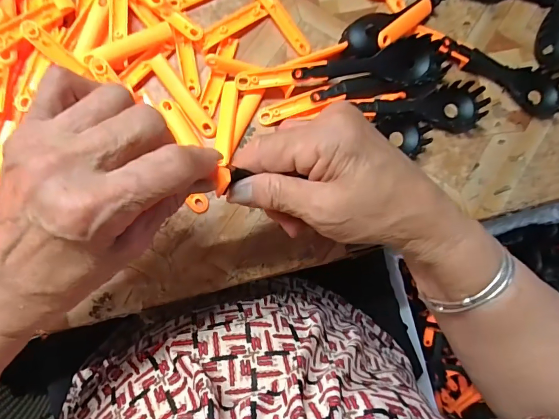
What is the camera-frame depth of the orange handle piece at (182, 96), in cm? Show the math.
Edge pixels: (153, 57), (213, 137)
True span parallel to the image plane ≈ 8.2 cm
Span in the image = √((213 − 153)² + (137 − 57)²) = 100 px
Focal length ≈ 380 px
Depth = focal length × true span / span in the image = 380 × 8.2 / 100 = 31.2 cm
